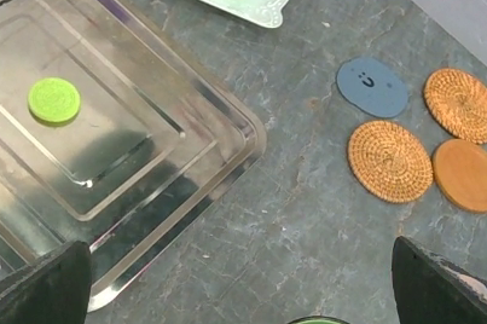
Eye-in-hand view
Prompt: Swinging the camera right or left: which one points it more away from the blue disc?
A. left
B. right
Response: A.

Prompt: Using clock directions with 12 straight ahead, is the blue disc nearer 3 o'clock or 9 o'clock for someone in front of the camera facing it?
A. 9 o'clock
B. 3 o'clock
Response: A.

